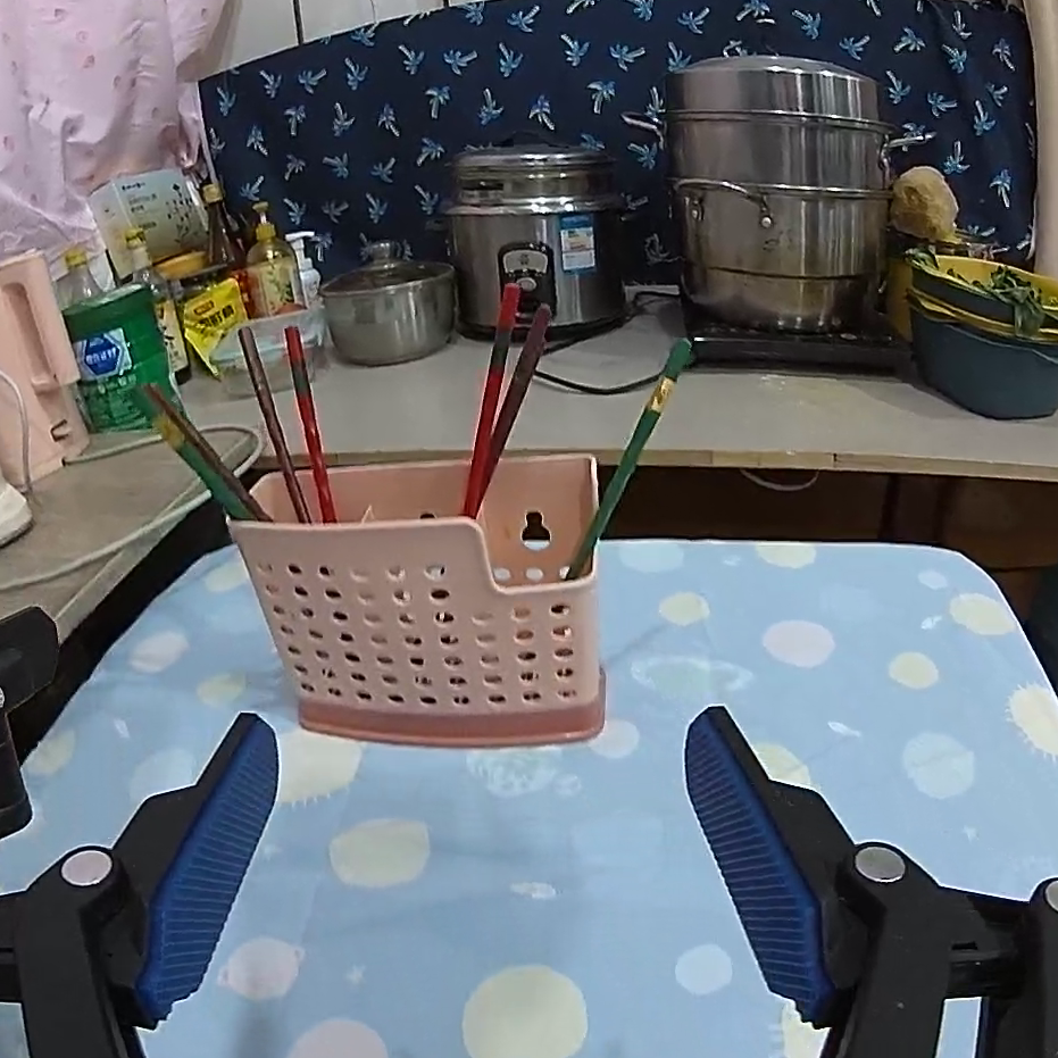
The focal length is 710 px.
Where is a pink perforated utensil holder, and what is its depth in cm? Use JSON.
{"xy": [423, 626], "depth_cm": 35.7}
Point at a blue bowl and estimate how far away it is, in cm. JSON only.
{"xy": [991, 375], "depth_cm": 59.4}
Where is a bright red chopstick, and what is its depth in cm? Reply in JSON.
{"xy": [511, 293], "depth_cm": 31.5}
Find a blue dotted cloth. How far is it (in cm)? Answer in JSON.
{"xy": [480, 1022], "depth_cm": 25.2}
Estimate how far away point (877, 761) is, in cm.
33.2
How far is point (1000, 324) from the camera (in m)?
0.55
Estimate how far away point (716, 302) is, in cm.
78.9
